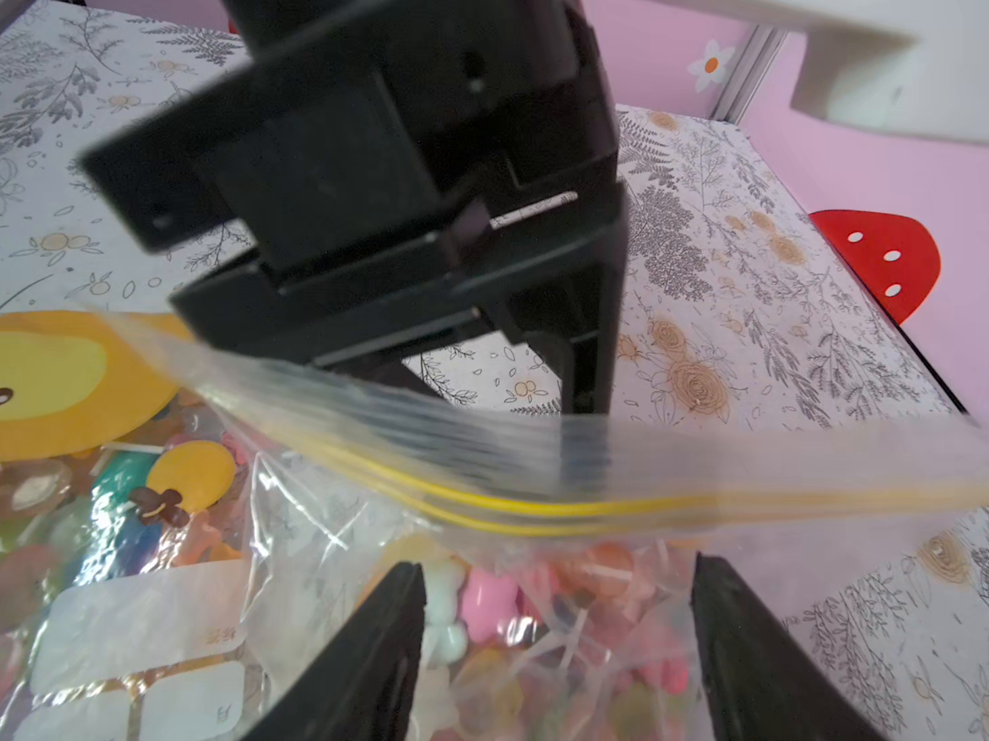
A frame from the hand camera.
> Please find the distance between the ziploc bag at (x=82, y=512) and the gripper's fingertips.
19.1 cm.
